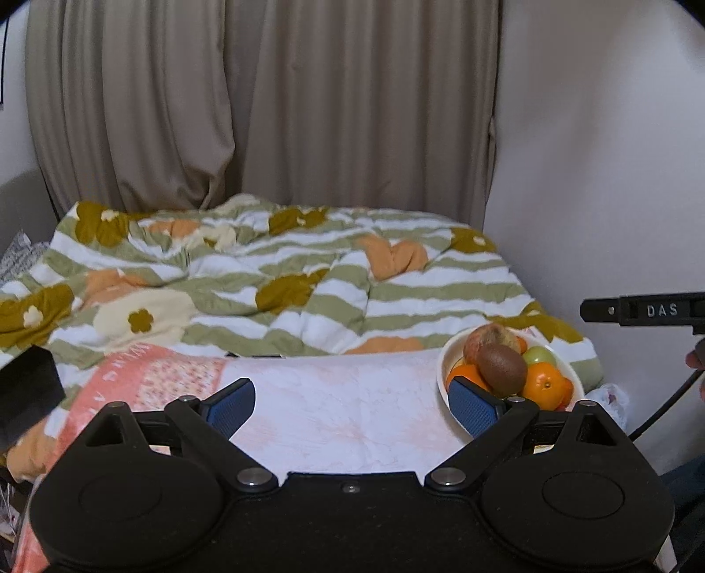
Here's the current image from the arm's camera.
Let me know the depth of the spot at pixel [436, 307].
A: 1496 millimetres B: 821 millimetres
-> B
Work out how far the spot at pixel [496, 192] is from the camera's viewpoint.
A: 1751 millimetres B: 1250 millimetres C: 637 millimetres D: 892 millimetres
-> B
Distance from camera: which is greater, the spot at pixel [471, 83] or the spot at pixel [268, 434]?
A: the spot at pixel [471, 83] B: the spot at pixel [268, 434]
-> A
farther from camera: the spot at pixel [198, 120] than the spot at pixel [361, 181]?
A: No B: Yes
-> A
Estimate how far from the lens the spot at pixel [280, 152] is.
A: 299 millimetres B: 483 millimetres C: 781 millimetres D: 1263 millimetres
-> D
